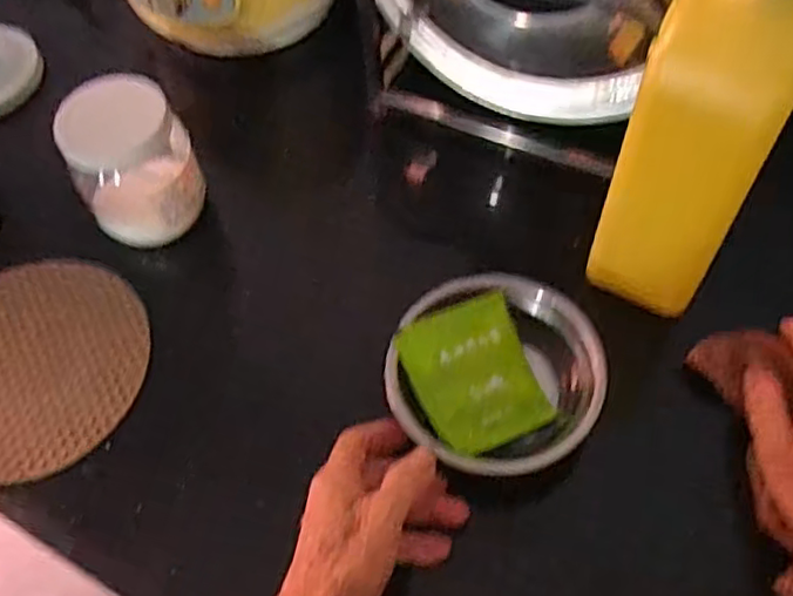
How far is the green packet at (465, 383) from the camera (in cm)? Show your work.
Endpoints: (440, 309), (502, 445)
True size ~ 9.2 cm
Size in the image = sqrt((502 - 440)**2 + (445 - 309)**2) = 149 px
Focal length ~ 740 px
Distance from the camera = focal length * true size / size in the image = 740 * 9.2 / 149 = 45.7 cm
